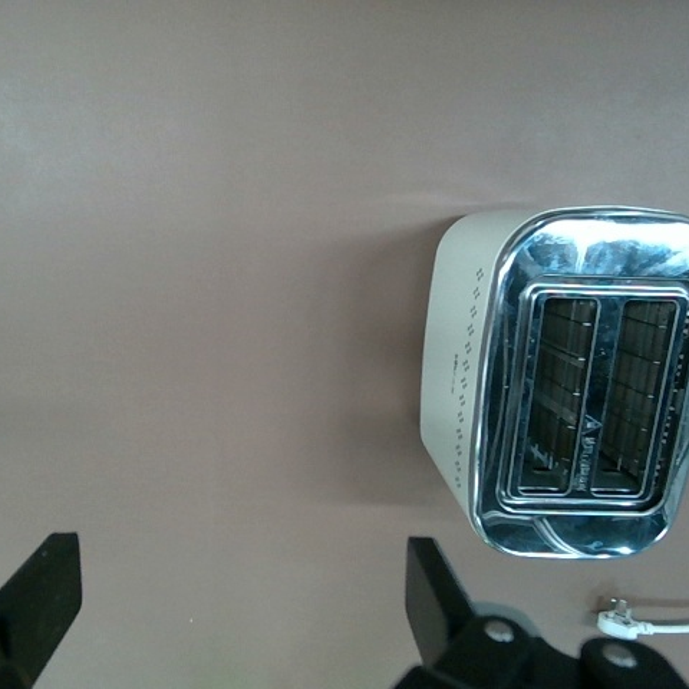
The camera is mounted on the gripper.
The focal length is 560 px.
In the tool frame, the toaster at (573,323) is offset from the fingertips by twenty-one centimetres right, five centimetres up and twenty-one centimetres forward.
